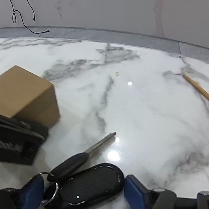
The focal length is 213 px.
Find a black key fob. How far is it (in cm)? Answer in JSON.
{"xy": [91, 189], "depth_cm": 14.9}
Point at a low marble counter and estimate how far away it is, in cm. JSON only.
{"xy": [88, 4], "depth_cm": 102.1}
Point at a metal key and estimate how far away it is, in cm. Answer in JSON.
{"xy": [88, 152], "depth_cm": 18.2}
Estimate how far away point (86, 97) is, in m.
0.227
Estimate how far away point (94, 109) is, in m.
0.216
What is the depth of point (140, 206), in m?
0.106
